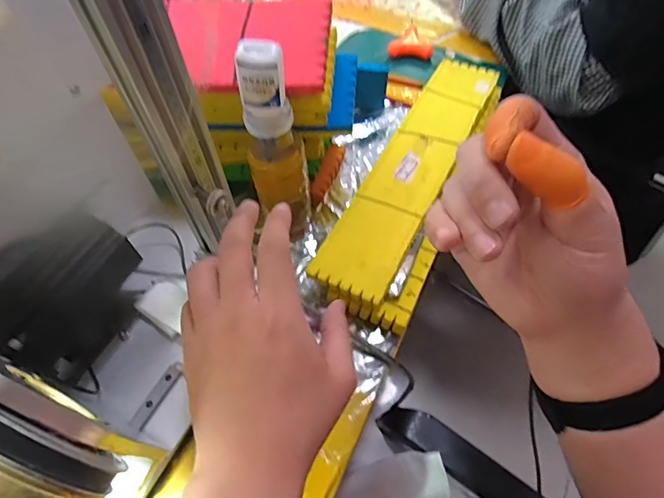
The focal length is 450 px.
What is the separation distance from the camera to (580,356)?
0.875ft

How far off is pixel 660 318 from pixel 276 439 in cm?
151.7

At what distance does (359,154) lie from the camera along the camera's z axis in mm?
564

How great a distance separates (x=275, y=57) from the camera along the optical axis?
1.078 feet

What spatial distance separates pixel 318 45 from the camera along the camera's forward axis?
0.377 meters

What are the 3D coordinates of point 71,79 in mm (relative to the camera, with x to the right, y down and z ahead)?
(-179, -116, 310)

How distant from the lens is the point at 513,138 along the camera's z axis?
0.675 feet

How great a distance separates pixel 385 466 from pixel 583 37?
1.752 feet

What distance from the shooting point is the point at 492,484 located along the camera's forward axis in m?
0.481

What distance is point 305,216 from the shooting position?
49.7 cm

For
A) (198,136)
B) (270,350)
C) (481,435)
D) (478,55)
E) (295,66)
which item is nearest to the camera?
(270,350)

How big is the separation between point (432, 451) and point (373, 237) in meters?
0.242

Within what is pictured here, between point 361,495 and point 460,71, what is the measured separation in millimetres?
505

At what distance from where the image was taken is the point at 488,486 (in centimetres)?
48.0

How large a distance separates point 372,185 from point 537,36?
30.3cm

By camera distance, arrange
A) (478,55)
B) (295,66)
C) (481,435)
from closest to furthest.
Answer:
1. (295,66)
2. (478,55)
3. (481,435)

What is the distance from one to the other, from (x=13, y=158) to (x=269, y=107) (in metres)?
0.180

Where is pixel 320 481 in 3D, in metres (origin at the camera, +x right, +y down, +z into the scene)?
(-0.009, 0.194, 0.378)

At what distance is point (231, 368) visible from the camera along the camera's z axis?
0.254 meters

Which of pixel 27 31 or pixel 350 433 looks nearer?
pixel 27 31

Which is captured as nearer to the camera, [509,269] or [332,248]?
[509,269]

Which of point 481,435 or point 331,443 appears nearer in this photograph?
point 331,443

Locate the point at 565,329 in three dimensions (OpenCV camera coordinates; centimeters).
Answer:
(13.1, 4.5, 25.5)
